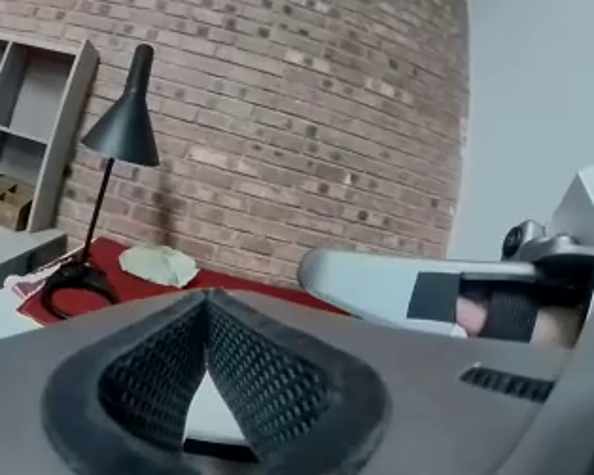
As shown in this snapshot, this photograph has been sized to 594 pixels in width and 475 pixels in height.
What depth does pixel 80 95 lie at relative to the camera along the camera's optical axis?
24.01 inches

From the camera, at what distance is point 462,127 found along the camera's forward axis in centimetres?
116.0

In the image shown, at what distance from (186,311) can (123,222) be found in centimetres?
84.5

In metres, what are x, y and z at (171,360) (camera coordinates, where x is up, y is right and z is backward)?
(-0.043, -0.038, -0.090)

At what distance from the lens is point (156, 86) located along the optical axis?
2.377 feet

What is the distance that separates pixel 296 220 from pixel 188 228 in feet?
1.15

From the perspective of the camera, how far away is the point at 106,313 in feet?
0.28

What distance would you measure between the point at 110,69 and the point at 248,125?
1.641 ft

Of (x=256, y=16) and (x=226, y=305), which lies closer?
(x=226, y=305)

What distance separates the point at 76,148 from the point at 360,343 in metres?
0.96

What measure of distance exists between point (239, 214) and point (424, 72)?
3.038ft

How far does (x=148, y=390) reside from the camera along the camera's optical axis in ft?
0.25

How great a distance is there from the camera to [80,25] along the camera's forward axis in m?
0.58

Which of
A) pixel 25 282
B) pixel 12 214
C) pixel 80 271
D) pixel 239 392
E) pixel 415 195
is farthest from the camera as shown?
pixel 415 195

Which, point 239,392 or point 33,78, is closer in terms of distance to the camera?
point 239,392

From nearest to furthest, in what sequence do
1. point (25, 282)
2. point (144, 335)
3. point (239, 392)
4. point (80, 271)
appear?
point (144, 335), point (239, 392), point (25, 282), point (80, 271)

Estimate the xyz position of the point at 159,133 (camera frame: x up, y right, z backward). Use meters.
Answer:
(0.309, -0.412, -0.764)

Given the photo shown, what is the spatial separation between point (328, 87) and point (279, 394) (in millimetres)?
1006

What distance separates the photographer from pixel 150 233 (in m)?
0.82

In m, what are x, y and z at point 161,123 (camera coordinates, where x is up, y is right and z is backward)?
(0.339, -0.406, -0.759)

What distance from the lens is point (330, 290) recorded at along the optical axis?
147mm

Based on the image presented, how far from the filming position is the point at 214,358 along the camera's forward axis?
4.40 inches

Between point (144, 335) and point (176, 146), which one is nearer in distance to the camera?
point (144, 335)
